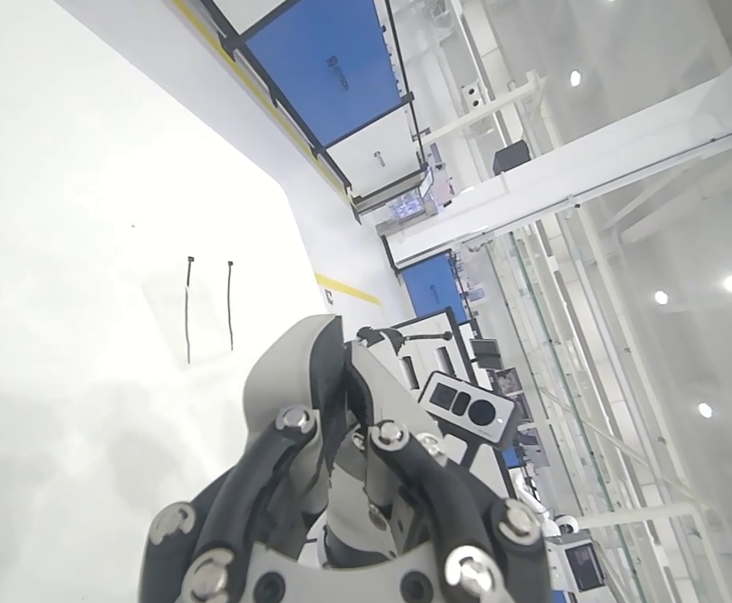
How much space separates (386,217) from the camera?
378.1 centimetres

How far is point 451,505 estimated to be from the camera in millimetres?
71

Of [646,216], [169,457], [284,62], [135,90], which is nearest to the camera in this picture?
[169,457]

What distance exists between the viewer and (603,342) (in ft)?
13.414

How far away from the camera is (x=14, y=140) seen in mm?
238

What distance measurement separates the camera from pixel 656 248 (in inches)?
130.47

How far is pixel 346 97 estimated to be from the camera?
240.4cm

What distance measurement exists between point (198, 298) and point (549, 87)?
14.976ft

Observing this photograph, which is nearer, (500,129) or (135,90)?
(135,90)

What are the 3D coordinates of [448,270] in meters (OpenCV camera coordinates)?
(0.832, -0.304, 3.789)

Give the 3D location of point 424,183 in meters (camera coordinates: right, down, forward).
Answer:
(0.526, -1.068, 3.478)

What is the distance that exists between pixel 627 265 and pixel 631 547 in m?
3.197

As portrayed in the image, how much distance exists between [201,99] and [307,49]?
31.36 inches

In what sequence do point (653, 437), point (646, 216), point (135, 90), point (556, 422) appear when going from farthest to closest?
point (556, 422)
point (653, 437)
point (646, 216)
point (135, 90)

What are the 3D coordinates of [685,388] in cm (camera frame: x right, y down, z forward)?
(293.2, 79.5, 338.2)

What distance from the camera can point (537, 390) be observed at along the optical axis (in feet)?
14.932

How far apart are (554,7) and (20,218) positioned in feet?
14.850

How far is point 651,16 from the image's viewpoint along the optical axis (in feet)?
8.457

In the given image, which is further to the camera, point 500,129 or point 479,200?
point 500,129

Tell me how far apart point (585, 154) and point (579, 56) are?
63.22 inches

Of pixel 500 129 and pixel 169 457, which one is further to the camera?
pixel 500 129

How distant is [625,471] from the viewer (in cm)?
413.0

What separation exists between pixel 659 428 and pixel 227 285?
4.809 m
